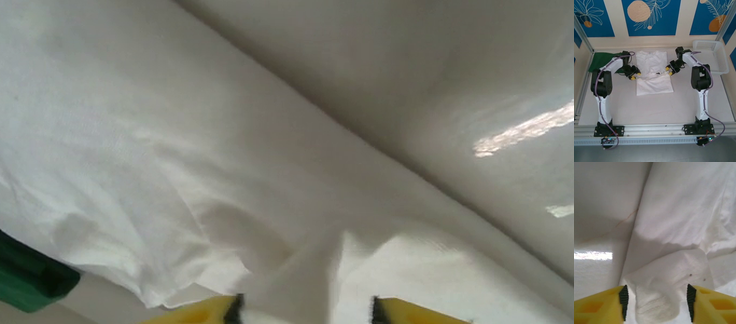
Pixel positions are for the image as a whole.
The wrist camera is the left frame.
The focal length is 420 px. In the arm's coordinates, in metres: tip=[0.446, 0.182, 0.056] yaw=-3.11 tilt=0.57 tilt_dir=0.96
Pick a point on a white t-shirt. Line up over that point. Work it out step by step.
White t-shirt: pixel (175, 154)
Spot straight below the gripper: (353, 198)
Gap right in the image ~ -0.052 m
Gap up in the image ~ 0.000 m
Image right, in the arm's axes = (cos(yaw), sin(yaw)) = (cos(-3.11), sin(-3.11)) = (-1.000, -0.032)
Image up, in the arm's axes = (-sin(yaw), cos(yaw)) = (0.032, -1.000)
Move = gap right * image right + gap up * image up = -0.052 * (-1.000, -0.032) + 0.000 * (0.032, -1.000) = (0.052, 0.002) m
Goal = tip + move = (0.446, 0.182) + (0.052, 0.002) = (0.498, 0.184) m
Distance to move = sqrt(0.052**2 + 0.002**2) = 0.052 m
Lined up before moving (within 0.02 m)? 0.052 >= 0.02, so no
